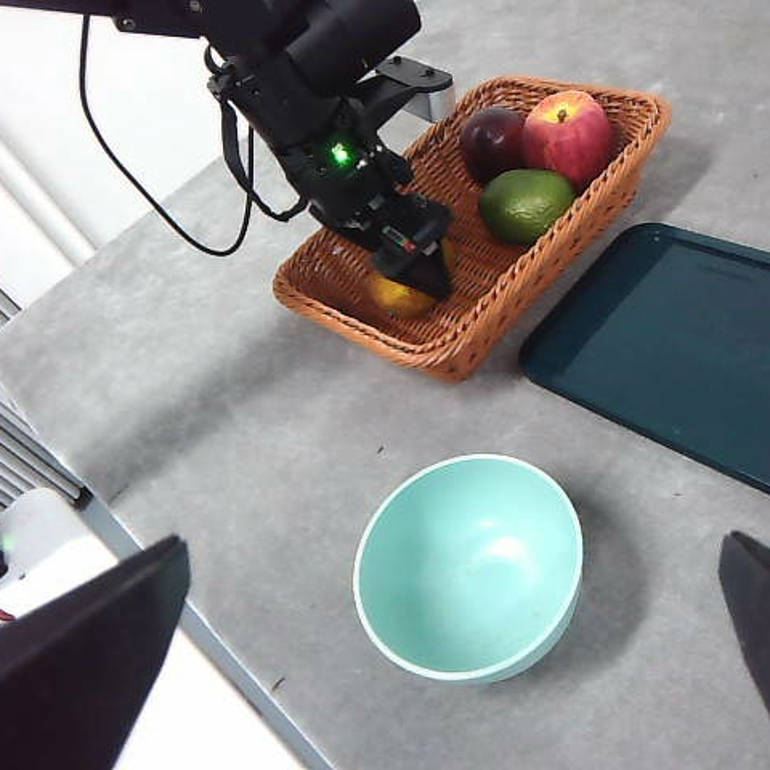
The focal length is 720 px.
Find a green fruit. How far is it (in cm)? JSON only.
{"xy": [525, 202], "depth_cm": 52.3}
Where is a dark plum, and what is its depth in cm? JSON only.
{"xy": [490, 143], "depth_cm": 56.4}
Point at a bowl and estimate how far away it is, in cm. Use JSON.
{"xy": [472, 565], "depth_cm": 41.5}
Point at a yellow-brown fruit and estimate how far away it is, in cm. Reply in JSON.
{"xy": [397, 292], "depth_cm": 53.3}
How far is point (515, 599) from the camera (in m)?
0.399
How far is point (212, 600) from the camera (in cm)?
45.7
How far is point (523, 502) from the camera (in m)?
0.399
